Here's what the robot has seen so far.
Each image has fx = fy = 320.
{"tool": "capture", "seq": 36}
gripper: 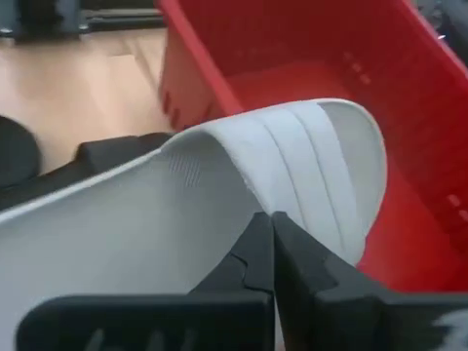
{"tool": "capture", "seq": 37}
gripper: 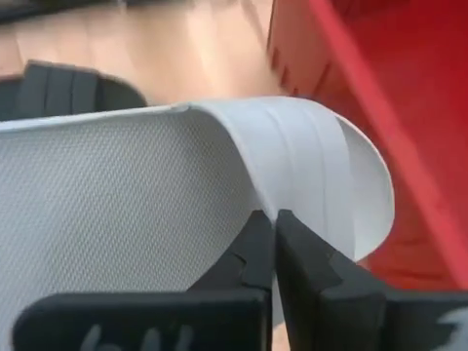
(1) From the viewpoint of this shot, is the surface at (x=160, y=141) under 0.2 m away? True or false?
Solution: true
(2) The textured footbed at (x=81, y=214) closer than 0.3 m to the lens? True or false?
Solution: true
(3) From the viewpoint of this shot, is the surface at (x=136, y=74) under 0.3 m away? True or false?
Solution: false
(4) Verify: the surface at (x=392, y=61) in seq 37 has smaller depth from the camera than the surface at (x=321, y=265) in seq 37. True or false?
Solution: false
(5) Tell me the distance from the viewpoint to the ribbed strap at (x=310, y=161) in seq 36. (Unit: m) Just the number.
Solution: 0.166
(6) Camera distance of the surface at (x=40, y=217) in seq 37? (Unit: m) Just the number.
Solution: 0.132
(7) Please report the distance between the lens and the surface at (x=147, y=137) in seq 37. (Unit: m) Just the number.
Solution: 0.140
